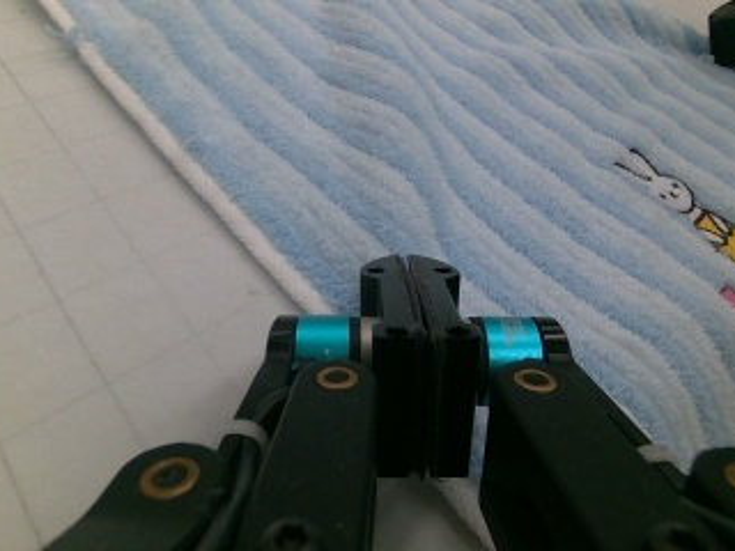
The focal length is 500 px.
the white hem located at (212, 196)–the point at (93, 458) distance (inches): 2.8
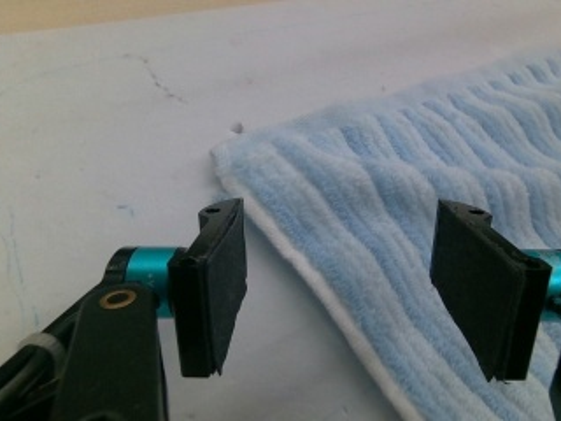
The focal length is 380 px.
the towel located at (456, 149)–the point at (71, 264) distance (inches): 6.6
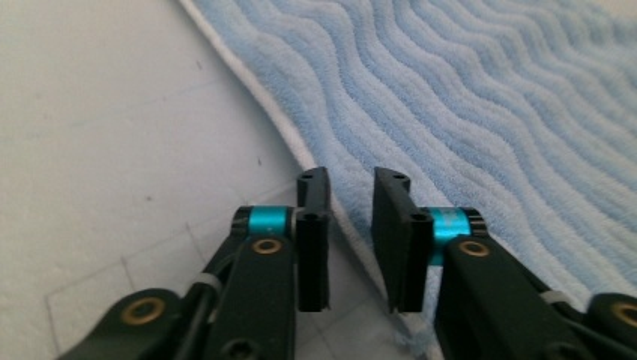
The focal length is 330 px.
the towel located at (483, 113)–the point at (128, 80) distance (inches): 6.0
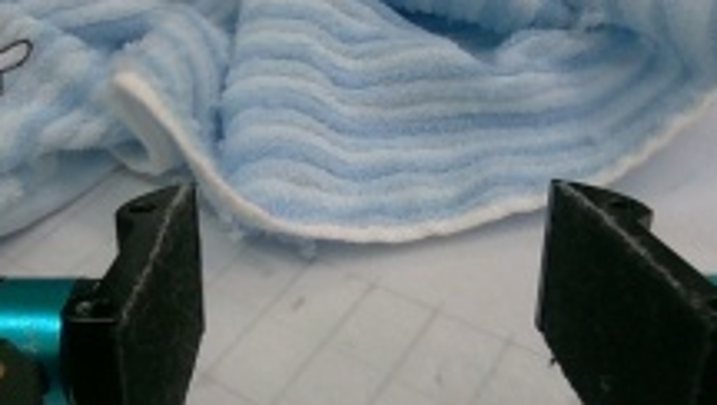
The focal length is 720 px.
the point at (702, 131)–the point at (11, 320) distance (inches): 8.9
